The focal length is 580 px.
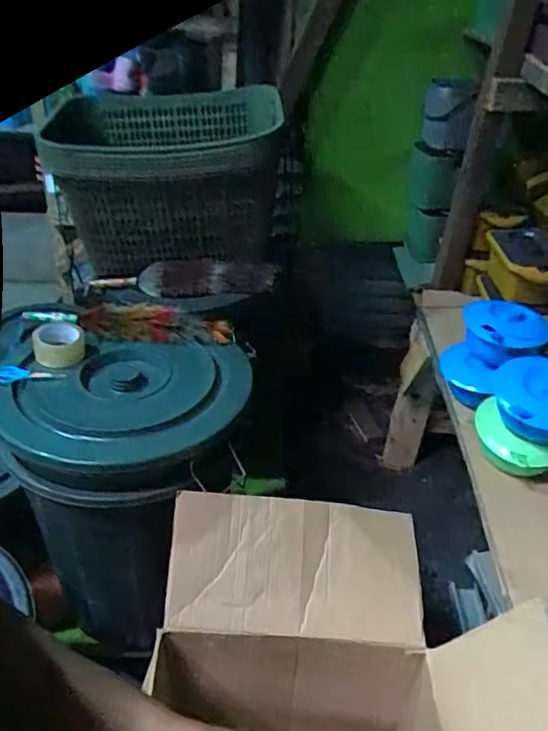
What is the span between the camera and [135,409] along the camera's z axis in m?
1.02

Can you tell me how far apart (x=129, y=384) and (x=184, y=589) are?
1.236 feet

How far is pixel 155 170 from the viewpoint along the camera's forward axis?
1269 mm

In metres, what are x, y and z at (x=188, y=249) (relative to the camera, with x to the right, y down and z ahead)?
(-0.199, -0.268, 1.339)

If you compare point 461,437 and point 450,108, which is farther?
point 450,108

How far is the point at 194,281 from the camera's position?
1347 millimetres

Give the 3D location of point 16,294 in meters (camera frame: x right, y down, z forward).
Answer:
(-1.019, -0.281, 2.288)

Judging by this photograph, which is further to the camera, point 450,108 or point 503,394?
point 450,108

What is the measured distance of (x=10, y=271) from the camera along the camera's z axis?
227.5 cm

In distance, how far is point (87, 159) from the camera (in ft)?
3.95

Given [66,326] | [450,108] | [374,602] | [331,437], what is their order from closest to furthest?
1. [374,602]
2. [66,326]
3. [450,108]
4. [331,437]

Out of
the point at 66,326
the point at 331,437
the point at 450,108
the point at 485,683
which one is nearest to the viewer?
the point at 485,683

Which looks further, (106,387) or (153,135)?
(153,135)

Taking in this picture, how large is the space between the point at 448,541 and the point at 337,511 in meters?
0.85

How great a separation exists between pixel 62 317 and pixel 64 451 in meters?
0.37

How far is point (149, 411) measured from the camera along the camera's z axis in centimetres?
102.6

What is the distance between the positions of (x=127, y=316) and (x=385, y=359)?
3.639 feet

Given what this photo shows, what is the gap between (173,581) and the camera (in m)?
0.97

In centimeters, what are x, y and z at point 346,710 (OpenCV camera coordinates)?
(12.0, 57.0, 95.4)

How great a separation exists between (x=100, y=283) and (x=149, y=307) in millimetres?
232

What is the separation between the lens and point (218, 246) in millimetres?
1349

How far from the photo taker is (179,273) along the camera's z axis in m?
1.34

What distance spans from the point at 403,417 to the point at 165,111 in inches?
42.14
